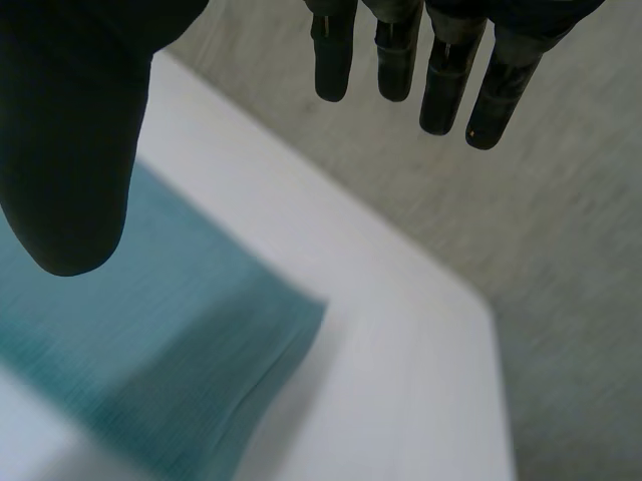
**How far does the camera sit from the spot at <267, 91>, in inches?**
Around 26.1 in.

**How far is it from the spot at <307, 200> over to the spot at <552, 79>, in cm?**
Approximately 37.0 cm.

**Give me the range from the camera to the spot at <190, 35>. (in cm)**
Looks like 66.9 cm.

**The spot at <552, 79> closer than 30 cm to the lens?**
No

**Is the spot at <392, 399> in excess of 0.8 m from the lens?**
No

